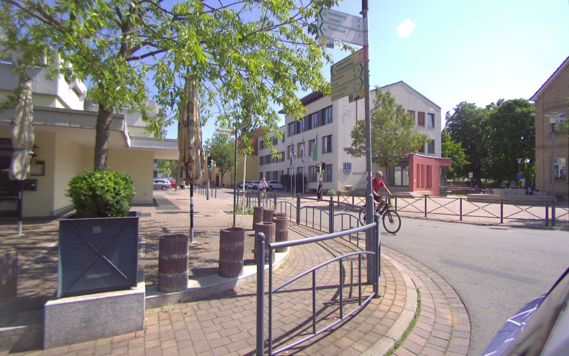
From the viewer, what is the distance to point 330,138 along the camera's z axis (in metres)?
36.0

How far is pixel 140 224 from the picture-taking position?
27.5 feet

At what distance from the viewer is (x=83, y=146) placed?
13702 mm

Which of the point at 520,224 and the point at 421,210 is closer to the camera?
the point at 520,224

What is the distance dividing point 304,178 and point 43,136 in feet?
98.2

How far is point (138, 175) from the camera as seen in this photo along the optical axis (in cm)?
1509

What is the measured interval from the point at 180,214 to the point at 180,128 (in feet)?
18.1

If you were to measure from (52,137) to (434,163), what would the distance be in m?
35.1

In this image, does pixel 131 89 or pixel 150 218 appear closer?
pixel 131 89

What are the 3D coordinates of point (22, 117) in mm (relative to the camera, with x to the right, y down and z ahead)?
(-5716, -1227, 6506)

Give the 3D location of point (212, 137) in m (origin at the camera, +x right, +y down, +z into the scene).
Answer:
(-14.08, -7.33, 60.94)

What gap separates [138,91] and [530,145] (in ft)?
168

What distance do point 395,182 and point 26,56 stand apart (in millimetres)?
35233

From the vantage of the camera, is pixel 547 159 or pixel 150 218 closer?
pixel 150 218

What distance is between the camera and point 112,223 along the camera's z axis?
8.31 meters

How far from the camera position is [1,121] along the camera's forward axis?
25.0 ft

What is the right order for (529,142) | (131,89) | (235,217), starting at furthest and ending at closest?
(529,142) → (235,217) → (131,89)

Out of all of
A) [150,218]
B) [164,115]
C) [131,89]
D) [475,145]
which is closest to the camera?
[131,89]

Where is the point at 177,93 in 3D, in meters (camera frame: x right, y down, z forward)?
(-1.28, -0.97, 3.65)

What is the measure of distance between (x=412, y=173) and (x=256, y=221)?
26603 millimetres

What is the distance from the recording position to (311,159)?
31.3 metres

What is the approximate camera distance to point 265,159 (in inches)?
2378

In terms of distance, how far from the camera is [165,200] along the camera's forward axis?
17.6 meters
